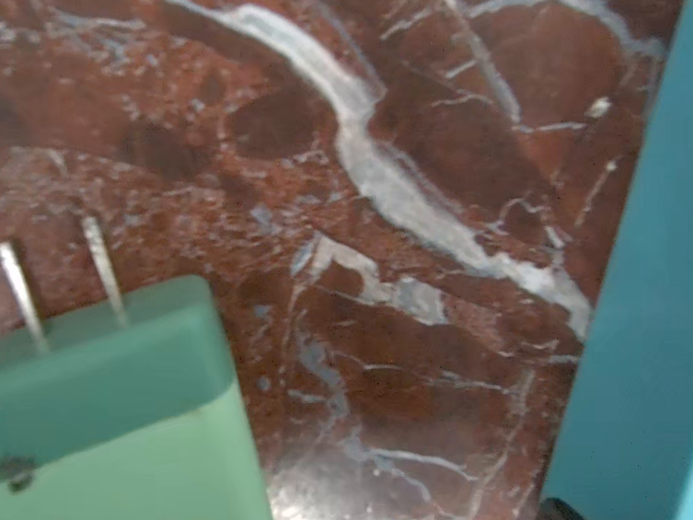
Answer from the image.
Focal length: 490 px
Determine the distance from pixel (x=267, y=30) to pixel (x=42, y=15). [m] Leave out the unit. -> 0.040
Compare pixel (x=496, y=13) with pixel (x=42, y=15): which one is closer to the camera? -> pixel (x=42, y=15)
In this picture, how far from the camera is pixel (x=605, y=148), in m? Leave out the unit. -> 0.118
